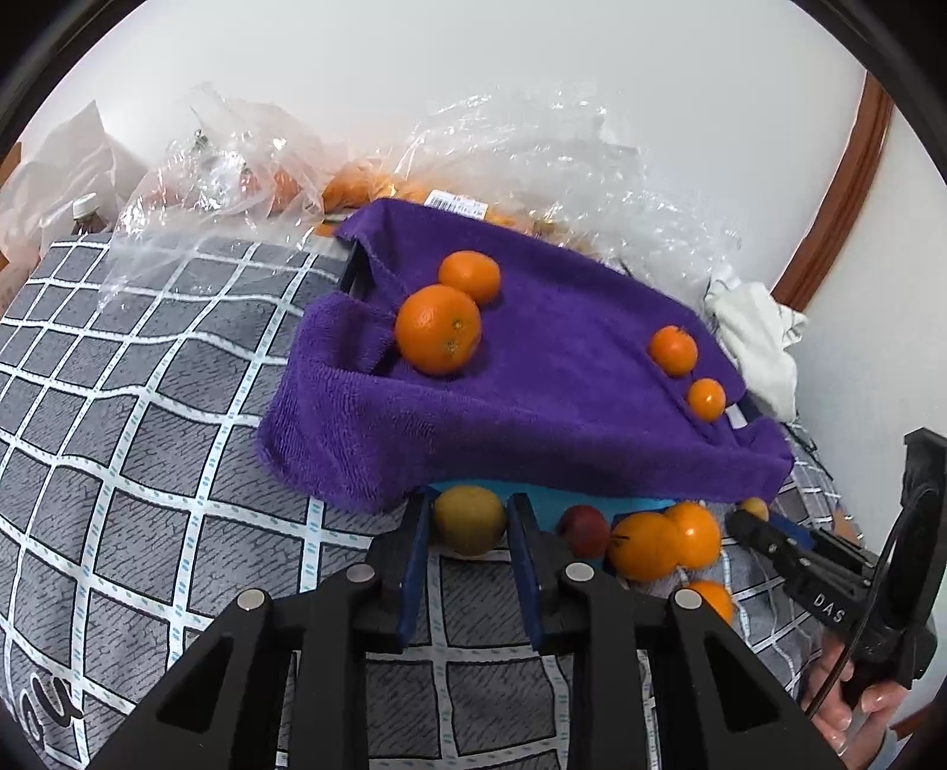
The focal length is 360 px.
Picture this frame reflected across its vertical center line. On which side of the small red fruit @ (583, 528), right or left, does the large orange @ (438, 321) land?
Right.
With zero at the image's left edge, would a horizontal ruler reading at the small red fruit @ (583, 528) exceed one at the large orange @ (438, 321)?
Yes.
